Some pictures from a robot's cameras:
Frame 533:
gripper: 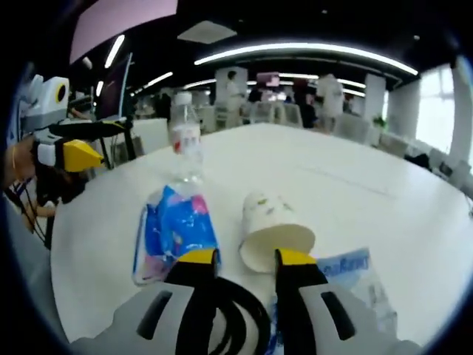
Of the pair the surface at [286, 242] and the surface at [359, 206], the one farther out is the surface at [359, 206].
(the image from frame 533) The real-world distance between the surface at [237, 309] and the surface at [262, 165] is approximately 32.9 centimetres.
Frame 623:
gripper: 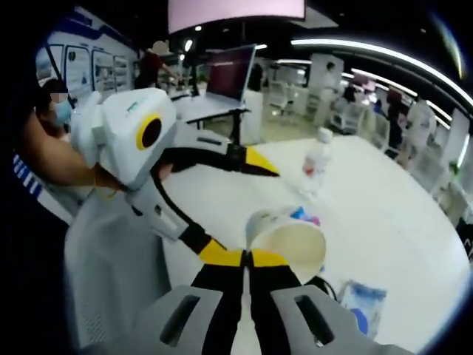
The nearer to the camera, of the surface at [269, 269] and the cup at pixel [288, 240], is the surface at [269, 269].
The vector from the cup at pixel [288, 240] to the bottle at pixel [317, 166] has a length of 25.9 centimetres.
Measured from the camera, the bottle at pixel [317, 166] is 32.9 centimetres away.
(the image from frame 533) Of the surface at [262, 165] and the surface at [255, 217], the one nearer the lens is the surface at [255, 217].
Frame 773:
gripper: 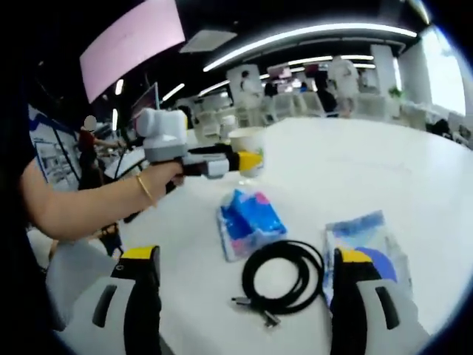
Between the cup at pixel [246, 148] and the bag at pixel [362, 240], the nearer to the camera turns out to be the bag.
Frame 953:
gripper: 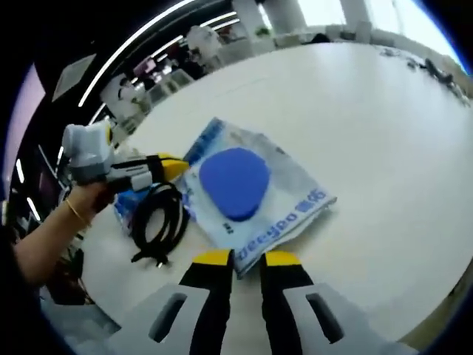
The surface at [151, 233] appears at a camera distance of 19.2 centimetres.
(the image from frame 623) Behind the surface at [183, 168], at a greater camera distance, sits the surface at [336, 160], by 8.8 centimetres.
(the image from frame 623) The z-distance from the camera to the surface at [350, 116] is 222.7 centimetres.
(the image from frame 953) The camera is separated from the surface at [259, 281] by 11.2 centimetres.
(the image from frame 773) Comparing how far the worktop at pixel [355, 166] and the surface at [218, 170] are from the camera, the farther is the worktop at pixel [355, 166].
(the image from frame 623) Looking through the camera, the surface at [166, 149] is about 13.6 centimetres away.
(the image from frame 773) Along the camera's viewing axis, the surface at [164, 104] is 498.3 centimetres out.
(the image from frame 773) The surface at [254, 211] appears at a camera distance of 28.9 centimetres.
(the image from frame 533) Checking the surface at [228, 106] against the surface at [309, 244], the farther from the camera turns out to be the surface at [228, 106].
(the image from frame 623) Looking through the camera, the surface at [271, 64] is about 439.2 centimetres away.
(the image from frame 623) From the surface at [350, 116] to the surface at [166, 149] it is 313.8 centimetres.
